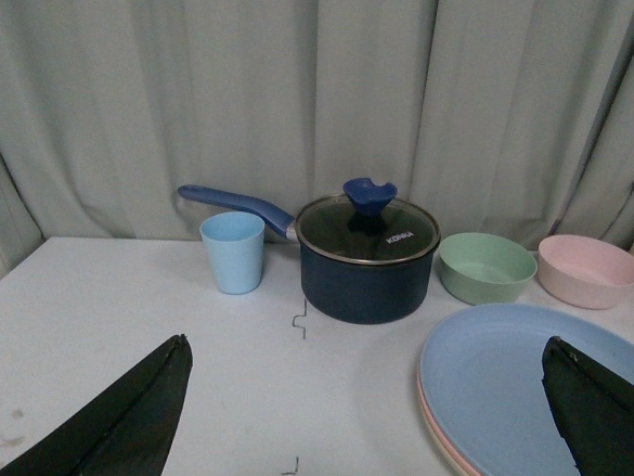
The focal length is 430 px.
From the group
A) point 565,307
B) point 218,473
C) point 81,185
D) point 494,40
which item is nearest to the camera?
point 218,473

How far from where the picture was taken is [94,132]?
0.552 m

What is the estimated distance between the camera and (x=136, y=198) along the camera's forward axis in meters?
0.601

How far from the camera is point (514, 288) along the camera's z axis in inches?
19.90

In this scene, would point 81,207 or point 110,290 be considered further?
point 81,207

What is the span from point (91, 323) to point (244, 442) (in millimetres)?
251

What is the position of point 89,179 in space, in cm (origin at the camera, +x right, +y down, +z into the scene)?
(-31.2, -8.0, 59.2)

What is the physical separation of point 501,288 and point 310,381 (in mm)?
250

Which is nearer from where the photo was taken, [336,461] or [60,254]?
[336,461]

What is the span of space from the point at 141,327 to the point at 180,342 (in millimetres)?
439

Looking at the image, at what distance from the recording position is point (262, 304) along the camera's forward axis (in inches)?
20.87

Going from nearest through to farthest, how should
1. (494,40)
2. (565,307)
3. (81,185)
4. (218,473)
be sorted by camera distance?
(218,473) < (494,40) < (565,307) < (81,185)

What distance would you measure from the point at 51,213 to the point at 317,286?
41.6 centimetres

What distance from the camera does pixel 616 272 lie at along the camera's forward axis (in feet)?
1.849

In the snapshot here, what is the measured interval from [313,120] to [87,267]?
0.366 m

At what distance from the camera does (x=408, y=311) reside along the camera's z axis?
1.659ft

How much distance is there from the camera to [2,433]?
14.56 inches

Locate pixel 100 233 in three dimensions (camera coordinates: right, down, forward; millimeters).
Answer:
(-328, -6, 652)

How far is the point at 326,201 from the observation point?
0.566 meters

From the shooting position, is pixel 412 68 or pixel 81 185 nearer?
pixel 412 68

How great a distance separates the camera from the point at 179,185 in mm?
593

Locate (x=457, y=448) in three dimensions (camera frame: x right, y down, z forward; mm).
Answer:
(107, 160, 323)

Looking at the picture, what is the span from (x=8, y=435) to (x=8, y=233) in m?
0.316
